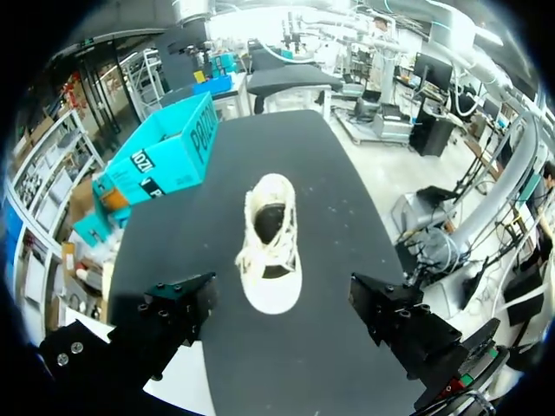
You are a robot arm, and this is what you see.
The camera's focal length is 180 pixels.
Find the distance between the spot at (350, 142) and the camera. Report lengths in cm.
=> 180.2 cm
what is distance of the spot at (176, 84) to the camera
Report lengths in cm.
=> 115.1 cm
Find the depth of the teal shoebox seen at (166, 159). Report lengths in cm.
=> 36.5 cm
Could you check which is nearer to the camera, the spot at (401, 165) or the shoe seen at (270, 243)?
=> The shoe seen at (270, 243)
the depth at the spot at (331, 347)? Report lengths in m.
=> 0.224 m
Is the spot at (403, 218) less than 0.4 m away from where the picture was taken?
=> No
